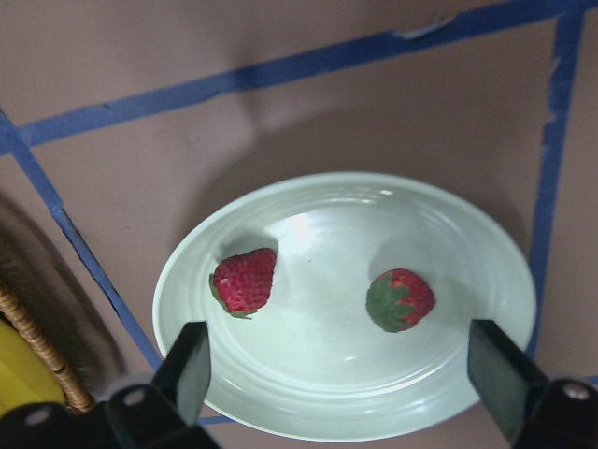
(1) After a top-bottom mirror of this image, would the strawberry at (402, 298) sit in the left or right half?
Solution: right
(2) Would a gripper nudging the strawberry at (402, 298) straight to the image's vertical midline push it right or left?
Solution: left
